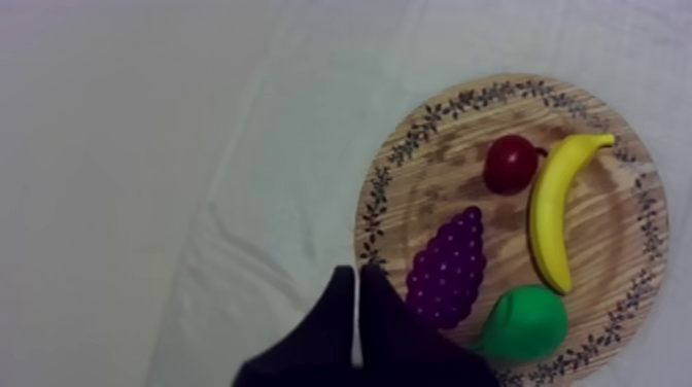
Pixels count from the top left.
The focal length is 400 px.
Give me the range from the camera to the surface at [302, 29]. [metres]
0.525 m
Order the surface at [76, 126] and the surface at [625, 257] by distance to the camera: which is closest?
The surface at [625, 257]
distance camera the grapes at [448, 270]
[metres]
0.344 m
Is the surface at [319, 104] nearer to the camera than the surface at [402, 244], or the other way round?
The surface at [402, 244]
What's the distance to the surface at [175, 268] from the camera position (metres)?
0.548 m
